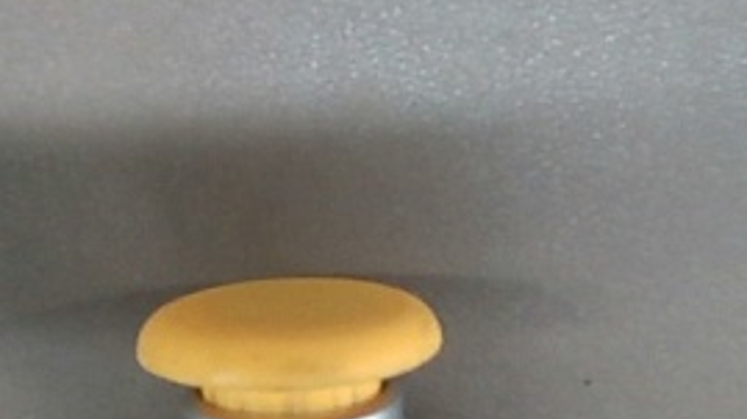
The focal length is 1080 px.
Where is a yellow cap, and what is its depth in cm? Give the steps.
Pixel: (290, 348)
Opposite edges: (137, 352), (437, 352)
Size in the image = 437 - 137 = 300 px
Actual size ≈ 4.0 cm
Depth = focal length × actual size / size in the image = 1080 × 4.0 / 300 = 14.4 cm
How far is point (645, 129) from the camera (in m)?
0.161
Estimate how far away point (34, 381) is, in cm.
16.2
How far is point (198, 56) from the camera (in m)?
0.158
